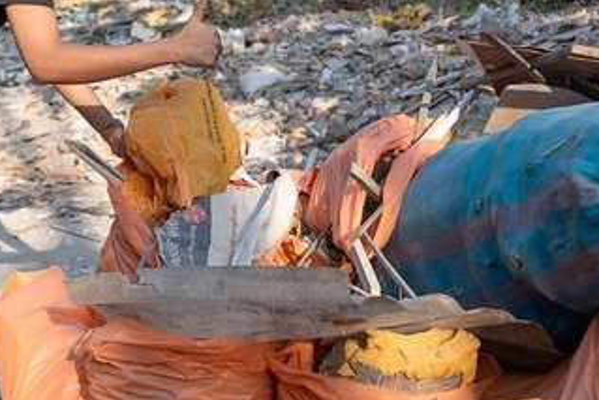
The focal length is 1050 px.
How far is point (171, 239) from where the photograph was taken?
2.74 metres

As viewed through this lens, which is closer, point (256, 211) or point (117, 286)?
point (117, 286)

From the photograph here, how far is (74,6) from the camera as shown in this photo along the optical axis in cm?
1135

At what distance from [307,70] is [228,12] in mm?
2910

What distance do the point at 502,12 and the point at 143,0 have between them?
14.3ft

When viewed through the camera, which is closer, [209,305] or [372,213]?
[209,305]

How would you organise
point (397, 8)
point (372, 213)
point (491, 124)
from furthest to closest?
point (397, 8) > point (491, 124) > point (372, 213)

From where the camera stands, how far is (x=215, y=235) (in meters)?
2.73

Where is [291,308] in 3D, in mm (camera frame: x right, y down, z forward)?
(-14, 222, 2150)

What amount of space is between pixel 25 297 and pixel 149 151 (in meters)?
0.63

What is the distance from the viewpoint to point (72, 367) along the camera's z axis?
2.78 m

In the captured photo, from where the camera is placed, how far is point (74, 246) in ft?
16.1

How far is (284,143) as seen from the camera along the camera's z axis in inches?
257

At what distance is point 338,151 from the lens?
2.89 meters

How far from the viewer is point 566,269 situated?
205cm

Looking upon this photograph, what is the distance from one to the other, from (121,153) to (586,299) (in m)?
1.36

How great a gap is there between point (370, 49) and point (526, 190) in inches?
227

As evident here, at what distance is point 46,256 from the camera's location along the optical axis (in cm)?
479

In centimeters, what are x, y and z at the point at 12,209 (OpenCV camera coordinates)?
(-153, 5, 572)

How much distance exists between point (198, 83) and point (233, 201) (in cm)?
32

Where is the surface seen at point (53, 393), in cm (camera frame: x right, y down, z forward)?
(-62, 49, 271)

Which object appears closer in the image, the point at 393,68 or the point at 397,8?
the point at 393,68

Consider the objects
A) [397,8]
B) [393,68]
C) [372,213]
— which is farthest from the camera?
[397,8]
